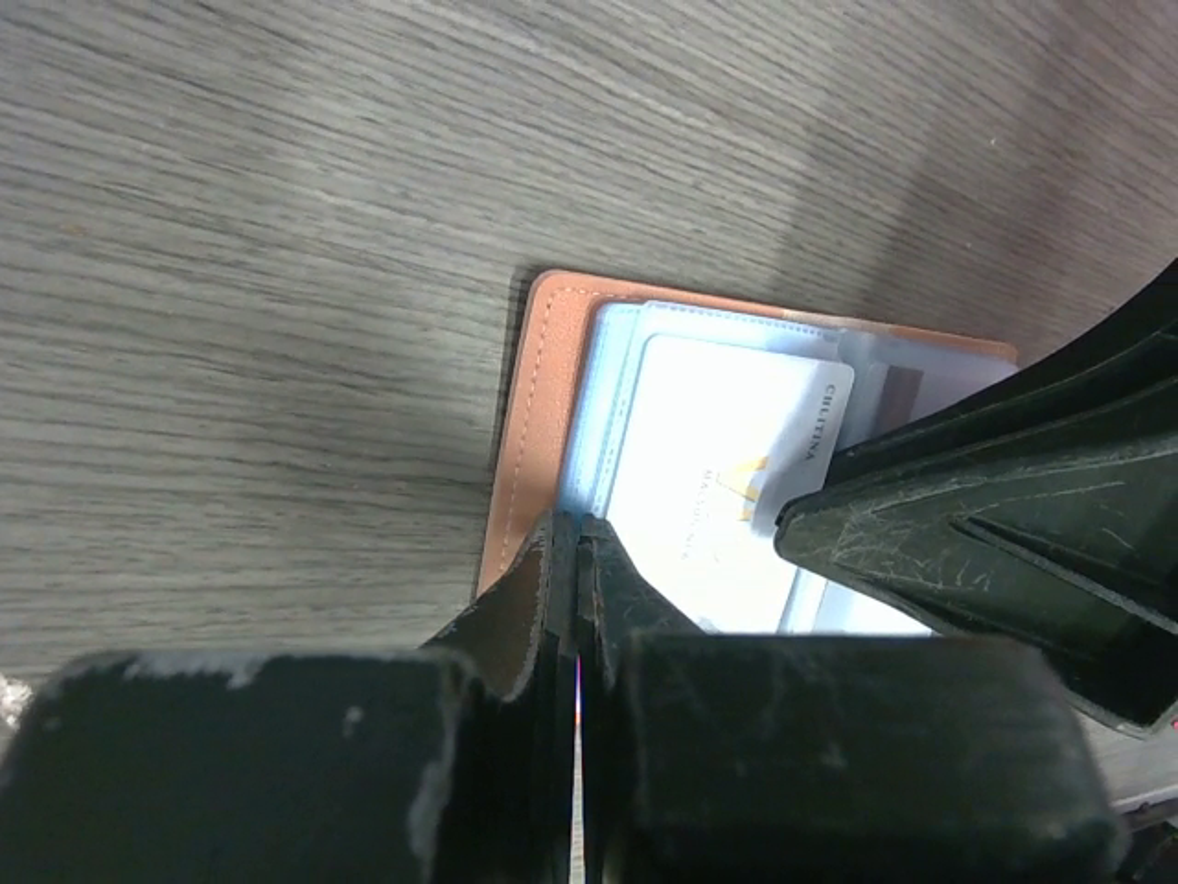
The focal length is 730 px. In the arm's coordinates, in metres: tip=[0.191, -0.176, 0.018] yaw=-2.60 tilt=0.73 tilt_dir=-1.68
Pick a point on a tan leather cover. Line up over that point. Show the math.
Tan leather cover: pixel (565, 299)
Spot straight below the gripper: (557, 520)
Offset right in the image ≈ 0.000 m
Offset up in the image ≈ 0.048 m
Image right, in the arm's axes = (cos(yaw), sin(yaw)) = (cos(-2.60), sin(-2.60)) = (-0.857, -0.516)
Image up, in the arm's axes = (-sin(yaw), cos(yaw)) = (0.516, -0.857)
Move = offset right × image right + offset up × image up = 0.000 × (-0.857, -0.516) + 0.048 × (0.516, -0.857) = (0.025, -0.041) m
Target = tip + move = (0.191, -0.176) + (0.025, -0.041) = (0.216, -0.217) m
Distance to move = √(0.025² + (-0.041)²) = 0.048 m
Lined up to begin with (within 0.02 m)? 0.048 ≥ 0.02, so no
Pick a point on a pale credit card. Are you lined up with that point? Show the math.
Pale credit card: pixel (733, 424)
Spot straight below the gripper: (557, 520)
Offset right in the image ≈ 0.037 m
Offset up in the image ≈ 0.020 m
Image right, in the arm's axes = (cos(yaw), sin(yaw)) = (cos(-2.60), sin(-2.60)) = (-0.857, -0.516)
Image up, in the arm's axes = (-sin(yaw), cos(yaw)) = (0.516, -0.857)
Move = offset right × image right + offset up × image up = 0.037 × (-0.857, -0.516) + 0.020 × (0.516, -0.857) = (-0.021, -0.036) m
Target = tip + move = (0.191, -0.176) + (-0.021, -0.036) = (0.170, -0.212) m
Distance to move = √((-0.021)² + (-0.036)²) = 0.042 m
Lined up (within 0.02 m)? 0.042 ≥ 0.02, so no
